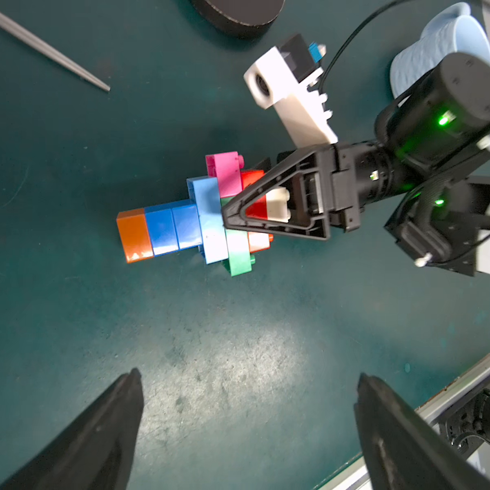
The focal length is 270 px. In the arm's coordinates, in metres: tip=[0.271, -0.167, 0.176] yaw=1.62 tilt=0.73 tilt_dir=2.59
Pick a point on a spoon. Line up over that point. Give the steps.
Spoon: at (46, 49)
Going straight down, the gripper lands at: (166, 320)
Gap right in the picture ~ -0.098 m
Gap up in the picture ~ 0.201 m
Picture right, in the arm's axes = (cos(yaw), sin(yaw)) = (cos(1.62), sin(1.62)) = (-0.049, 0.999)
Picture up, in the arm's axes = (-sin(yaw), cos(yaw)) = (-0.999, -0.049)
Move = gap right * picture right + gap up * picture up = -0.098 * (-0.049, 0.999) + 0.201 * (-0.999, -0.049) = (-0.196, -0.108) m
Target = tip + move = (0.271, -0.167) + (-0.196, -0.108) = (0.075, -0.275) m
Length of the move = sqrt((-0.196)**2 + (-0.108)**2) = 0.224 m
Lined up before the move (within 0.02 m)? 0.224 >= 0.02, so no
